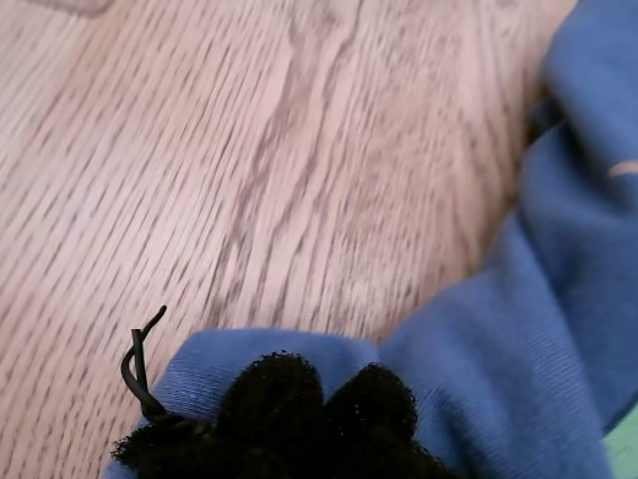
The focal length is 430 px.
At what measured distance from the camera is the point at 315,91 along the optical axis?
0.144 m

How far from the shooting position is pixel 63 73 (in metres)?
0.126

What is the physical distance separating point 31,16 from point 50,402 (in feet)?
0.379

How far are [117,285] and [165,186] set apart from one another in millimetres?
30

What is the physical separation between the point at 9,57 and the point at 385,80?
11.9 cm

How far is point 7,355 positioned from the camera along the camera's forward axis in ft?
0.318

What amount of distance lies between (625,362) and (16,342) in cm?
13.0

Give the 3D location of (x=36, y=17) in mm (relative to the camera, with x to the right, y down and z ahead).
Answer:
(-89, -69, 131)

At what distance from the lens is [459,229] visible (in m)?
0.136

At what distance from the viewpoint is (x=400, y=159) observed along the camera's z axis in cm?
14.1

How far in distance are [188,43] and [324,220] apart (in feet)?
0.247

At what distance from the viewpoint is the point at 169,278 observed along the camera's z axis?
0.111 meters

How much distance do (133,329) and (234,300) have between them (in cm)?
2.6

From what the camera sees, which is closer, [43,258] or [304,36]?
[43,258]

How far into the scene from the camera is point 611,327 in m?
0.085

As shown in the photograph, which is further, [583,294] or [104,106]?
[104,106]

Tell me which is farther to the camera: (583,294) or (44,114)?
(44,114)

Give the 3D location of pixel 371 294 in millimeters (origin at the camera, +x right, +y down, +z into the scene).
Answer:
(15, 16, 122)

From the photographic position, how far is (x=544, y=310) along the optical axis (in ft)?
0.273

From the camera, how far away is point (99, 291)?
10.6 cm

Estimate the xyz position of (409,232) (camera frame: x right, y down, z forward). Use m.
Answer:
(0.028, -0.002, 0.132)
